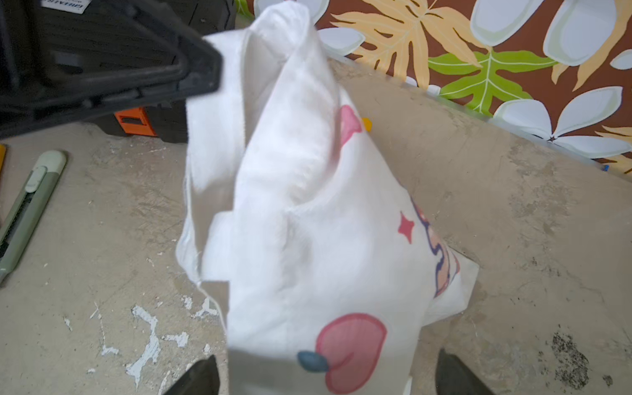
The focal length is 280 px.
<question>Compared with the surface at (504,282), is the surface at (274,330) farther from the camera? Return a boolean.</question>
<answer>False</answer>
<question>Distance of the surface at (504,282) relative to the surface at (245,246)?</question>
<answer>39.3 cm</answer>
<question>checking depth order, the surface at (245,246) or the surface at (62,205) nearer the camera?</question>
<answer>The surface at (245,246)</answer>
